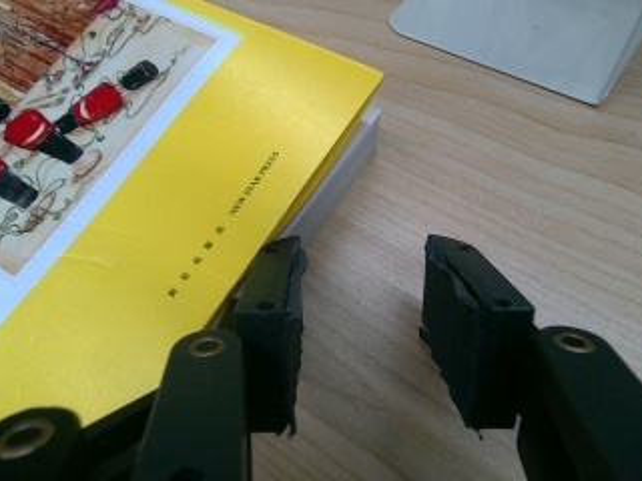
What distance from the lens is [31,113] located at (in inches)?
4.43

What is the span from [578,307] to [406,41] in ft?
0.374

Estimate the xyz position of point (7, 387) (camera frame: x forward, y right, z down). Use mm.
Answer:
(83, -60, 28)

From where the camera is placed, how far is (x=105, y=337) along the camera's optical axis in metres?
0.086

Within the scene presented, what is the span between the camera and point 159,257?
92 millimetres

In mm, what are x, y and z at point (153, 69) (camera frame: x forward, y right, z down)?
(113, -43, -45)

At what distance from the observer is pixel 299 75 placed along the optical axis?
108mm

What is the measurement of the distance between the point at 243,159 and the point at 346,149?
3.1 centimetres

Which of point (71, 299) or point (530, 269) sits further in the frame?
point (530, 269)

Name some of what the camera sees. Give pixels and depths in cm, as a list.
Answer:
- book (103, 231): 9.6 cm

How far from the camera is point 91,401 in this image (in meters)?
0.080

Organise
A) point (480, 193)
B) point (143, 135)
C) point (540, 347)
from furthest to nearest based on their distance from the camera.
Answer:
point (480, 193), point (143, 135), point (540, 347)

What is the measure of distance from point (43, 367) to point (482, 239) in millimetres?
109

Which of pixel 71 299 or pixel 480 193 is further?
pixel 480 193

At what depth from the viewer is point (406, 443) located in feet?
0.315

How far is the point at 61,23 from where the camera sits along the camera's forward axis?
12.4cm

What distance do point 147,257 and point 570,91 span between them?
14.7 cm

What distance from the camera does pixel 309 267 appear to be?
11.8cm
